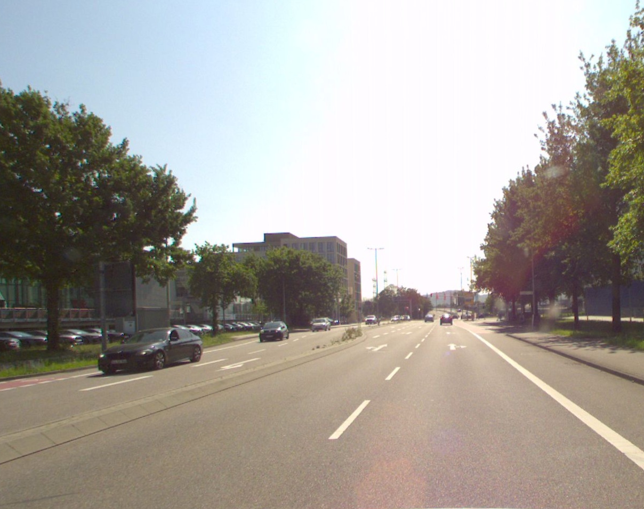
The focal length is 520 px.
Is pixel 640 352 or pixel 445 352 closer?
pixel 640 352

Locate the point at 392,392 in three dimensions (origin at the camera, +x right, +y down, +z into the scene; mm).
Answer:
(1454, 2730, 10201)

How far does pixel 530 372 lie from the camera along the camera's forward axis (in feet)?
40.8

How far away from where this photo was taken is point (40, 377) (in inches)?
798

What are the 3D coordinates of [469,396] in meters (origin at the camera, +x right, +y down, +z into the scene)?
(2.79, 2.63, 9.24)

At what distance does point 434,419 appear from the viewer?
7.27m

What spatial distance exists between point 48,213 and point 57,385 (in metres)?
13.9

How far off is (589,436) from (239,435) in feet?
14.8

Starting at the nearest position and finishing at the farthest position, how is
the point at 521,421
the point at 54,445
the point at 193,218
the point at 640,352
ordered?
the point at 521,421, the point at 54,445, the point at 640,352, the point at 193,218

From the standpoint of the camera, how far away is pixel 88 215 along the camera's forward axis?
2915cm

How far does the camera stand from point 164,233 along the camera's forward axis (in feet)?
113

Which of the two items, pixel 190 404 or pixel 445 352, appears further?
pixel 445 352

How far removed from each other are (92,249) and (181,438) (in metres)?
22.7

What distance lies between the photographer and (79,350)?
33.9 metres

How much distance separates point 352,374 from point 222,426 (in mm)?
6161

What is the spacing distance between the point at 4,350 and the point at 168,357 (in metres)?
15.8

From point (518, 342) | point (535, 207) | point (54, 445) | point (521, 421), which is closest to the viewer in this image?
point (521, 421)

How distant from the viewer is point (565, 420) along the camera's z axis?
6.55 m

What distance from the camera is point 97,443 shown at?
7.06m

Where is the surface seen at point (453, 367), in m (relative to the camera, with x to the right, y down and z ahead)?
(3.83, 3.21, 14.31)

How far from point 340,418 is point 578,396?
4.34 m

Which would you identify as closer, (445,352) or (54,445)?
(54,445)

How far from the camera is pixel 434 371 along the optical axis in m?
13.7
